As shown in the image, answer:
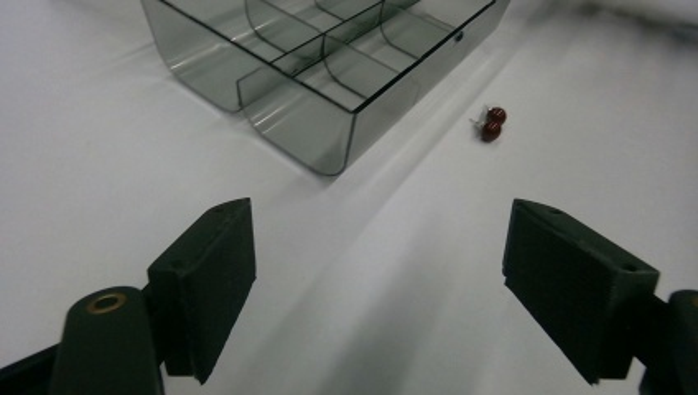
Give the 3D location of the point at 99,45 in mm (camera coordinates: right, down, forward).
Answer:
(-143, -88, 203)

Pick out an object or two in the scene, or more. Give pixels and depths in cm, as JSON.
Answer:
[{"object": "box", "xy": [330, 74], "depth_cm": 21.1}, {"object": "beads", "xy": [493, 124], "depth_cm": 19.6}]

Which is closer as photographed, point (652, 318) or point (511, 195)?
point (652, 318)

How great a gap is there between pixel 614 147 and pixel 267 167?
0.206 meters

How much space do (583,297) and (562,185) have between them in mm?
143

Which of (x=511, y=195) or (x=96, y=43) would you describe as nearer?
(x=511, y=195)

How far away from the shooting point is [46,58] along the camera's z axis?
0.191 meters

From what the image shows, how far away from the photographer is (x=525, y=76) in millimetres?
247

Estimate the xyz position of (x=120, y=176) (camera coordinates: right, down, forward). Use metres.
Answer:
(-0.099, -0.009, 0.154)

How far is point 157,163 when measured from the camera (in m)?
0.161

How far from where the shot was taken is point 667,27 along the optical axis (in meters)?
0.329

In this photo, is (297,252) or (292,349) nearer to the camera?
(292,349)

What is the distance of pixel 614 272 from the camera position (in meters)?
0.061

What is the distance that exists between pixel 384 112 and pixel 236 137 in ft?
0.242

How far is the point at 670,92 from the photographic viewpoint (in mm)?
261

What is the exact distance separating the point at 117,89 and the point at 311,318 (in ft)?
0.512

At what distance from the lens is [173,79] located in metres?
0.194

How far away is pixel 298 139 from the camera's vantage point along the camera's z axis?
0.533ft
